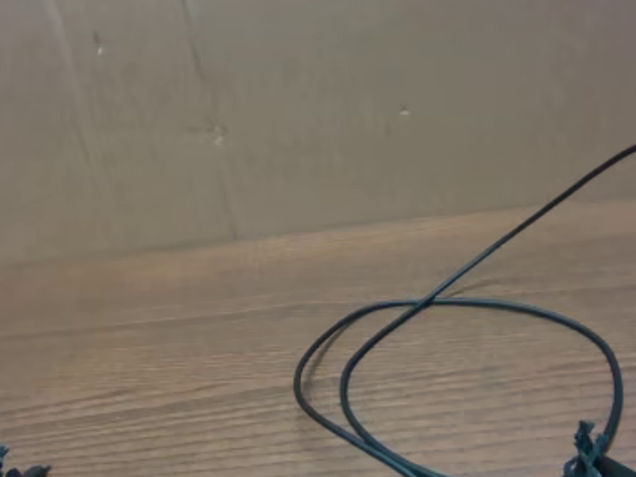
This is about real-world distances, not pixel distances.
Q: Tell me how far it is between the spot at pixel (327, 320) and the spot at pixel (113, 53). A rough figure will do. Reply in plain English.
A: The actual distance between the spot at pixel (327, 320) and the spot at pixel (113, 53) is close to 0.35 meters.
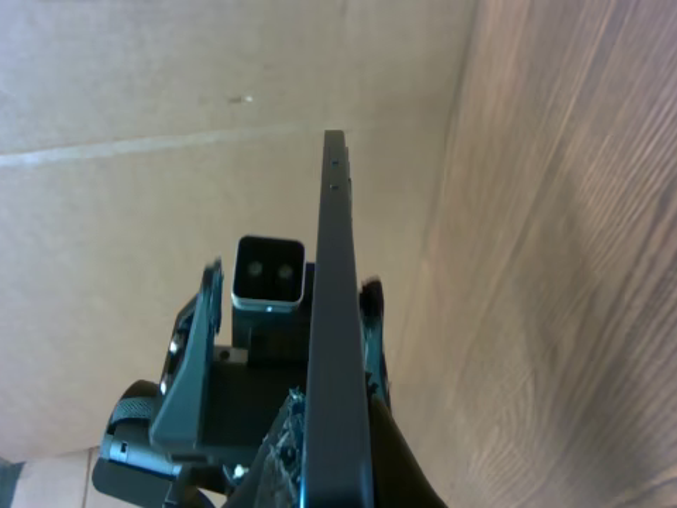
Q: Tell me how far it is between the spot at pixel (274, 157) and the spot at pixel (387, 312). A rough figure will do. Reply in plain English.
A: The actual distance between the spot at pixel (274, 157) and the spot at pixel (387, 312) is close to 0.38 meters.
